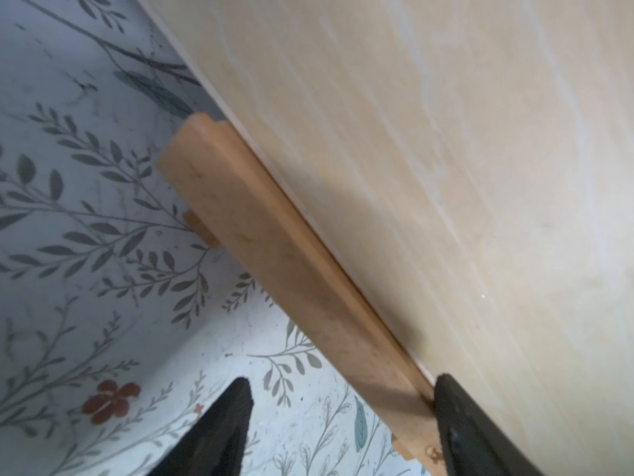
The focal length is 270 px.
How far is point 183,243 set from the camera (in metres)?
0.120

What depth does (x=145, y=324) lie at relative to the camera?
4.32 inches

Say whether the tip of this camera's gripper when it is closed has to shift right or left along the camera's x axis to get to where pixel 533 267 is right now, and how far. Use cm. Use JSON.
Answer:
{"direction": "right", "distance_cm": 5.1}

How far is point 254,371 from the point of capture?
13.6cm

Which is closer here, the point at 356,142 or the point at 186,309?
the point at 356,142

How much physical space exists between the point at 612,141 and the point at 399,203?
0.152 feet

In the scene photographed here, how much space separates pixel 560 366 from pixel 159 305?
147 mm

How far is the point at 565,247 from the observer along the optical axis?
65mm

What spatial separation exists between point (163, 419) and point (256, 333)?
1.82 inches

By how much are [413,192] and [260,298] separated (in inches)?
3.98

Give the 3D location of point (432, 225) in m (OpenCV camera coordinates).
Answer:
(0.031, -0.003, 0.067)

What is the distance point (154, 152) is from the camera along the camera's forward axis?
0.115 meters

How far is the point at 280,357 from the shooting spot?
146mm

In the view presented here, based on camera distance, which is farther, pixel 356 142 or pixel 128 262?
pixel 128 262

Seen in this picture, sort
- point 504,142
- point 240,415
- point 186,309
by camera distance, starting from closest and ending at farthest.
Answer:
point 504,142 → point 240,415 → point 186,309

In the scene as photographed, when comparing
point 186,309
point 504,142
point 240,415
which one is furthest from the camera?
point 186,309

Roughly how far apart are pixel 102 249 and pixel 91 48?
68 mm

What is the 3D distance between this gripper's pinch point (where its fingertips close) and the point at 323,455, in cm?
9.6

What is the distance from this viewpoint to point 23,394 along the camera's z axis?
0.089 metres

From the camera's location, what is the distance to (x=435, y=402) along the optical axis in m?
0.090

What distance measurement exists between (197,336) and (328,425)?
0.099 meters

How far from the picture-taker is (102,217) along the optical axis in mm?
104

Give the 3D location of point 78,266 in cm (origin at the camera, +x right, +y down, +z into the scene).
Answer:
(-8.1, 0.9, 9.9)

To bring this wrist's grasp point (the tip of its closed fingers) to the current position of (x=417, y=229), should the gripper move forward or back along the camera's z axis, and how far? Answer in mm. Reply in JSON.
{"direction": "back", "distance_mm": 26}

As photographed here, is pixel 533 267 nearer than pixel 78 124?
Yes

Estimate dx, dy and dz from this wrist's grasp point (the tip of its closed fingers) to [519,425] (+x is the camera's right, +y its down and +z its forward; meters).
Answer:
(0.070, 0.017, 0.001)

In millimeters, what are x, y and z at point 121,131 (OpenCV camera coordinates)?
(-74, -38, 108)
